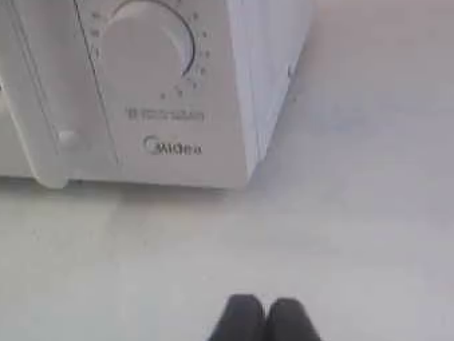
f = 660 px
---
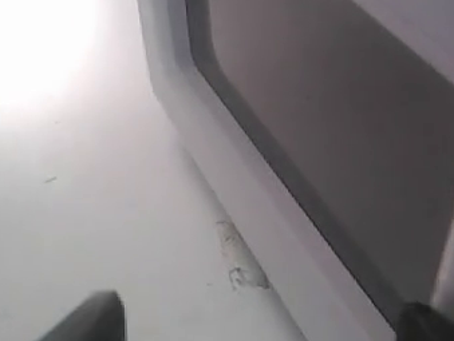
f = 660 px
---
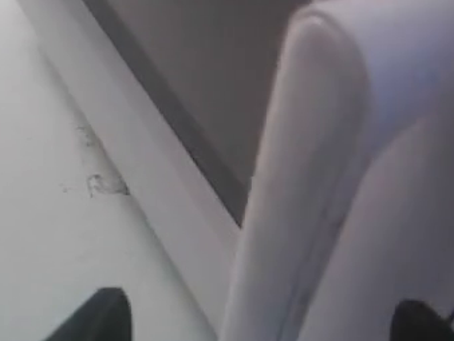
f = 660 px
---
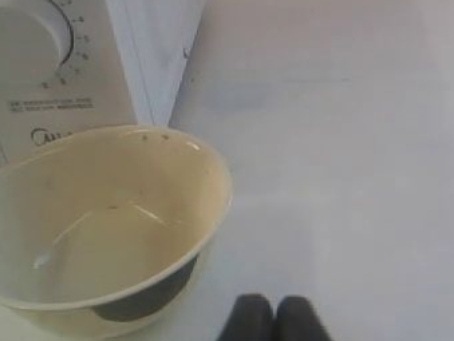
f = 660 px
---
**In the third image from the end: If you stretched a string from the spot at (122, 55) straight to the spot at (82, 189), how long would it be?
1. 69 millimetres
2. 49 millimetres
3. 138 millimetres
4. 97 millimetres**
3

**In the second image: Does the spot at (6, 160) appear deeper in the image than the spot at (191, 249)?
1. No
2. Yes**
2

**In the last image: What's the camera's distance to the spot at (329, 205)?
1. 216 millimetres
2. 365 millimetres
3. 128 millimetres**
2

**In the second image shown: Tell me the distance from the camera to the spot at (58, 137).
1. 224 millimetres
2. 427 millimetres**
2

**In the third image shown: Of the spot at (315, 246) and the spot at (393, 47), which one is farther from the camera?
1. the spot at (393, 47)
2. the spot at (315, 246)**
2

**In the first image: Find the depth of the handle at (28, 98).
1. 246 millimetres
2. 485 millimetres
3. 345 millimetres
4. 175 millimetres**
3

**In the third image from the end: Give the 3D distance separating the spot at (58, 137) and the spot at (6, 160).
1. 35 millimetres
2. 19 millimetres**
1

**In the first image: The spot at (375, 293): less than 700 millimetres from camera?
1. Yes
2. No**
1

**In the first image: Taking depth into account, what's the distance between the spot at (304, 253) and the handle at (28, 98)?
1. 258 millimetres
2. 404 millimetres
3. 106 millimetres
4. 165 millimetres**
4

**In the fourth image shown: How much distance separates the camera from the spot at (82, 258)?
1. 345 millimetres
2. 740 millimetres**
1

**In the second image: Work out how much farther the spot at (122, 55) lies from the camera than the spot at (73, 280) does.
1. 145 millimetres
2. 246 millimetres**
1

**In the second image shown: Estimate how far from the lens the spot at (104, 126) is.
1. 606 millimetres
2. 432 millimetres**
2

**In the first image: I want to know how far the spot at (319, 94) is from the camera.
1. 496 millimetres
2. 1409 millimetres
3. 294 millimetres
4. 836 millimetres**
1

